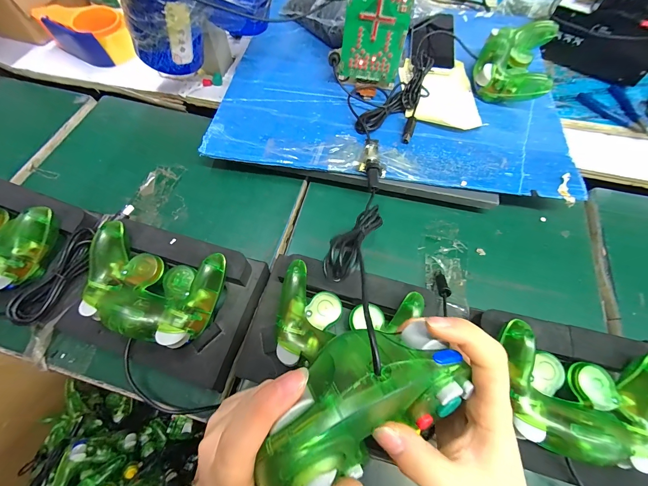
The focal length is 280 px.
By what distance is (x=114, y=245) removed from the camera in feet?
0.97

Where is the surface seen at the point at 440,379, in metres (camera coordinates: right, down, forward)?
(0.063, 0.073, 0.148)

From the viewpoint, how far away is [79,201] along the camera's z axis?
1.343 feet

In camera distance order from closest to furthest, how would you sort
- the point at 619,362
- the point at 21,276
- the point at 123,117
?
the point at 619,362 < the point at 21,276 < the point at 123,117

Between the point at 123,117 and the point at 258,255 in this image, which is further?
the point at 123,117

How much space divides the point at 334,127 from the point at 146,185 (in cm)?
28.9

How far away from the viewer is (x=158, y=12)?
0.34 meters

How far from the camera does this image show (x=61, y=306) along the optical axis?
0.31 m

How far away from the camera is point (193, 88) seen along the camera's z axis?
486 mm

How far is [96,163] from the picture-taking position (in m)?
0.42

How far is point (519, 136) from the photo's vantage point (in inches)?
16.25

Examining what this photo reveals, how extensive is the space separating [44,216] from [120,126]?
0.21 m

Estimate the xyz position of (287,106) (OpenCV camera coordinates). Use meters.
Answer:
(-0.056, -0.210, 0.425)

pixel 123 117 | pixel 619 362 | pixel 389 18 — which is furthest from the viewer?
pixel 123 117

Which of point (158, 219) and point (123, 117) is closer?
point (158, 219)

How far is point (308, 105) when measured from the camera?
1.399ft

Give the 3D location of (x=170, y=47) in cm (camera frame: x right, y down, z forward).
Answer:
(-21.3, -27.1, 38.3)

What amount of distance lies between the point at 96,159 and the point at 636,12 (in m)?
0.86

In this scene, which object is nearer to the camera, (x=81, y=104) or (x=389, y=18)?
(x=389, y=18)

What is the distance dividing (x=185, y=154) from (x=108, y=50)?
286 millimetres

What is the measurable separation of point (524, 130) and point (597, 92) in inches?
8.76

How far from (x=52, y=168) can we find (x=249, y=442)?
51.9 centimetres

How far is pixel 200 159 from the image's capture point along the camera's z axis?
422 millimetres
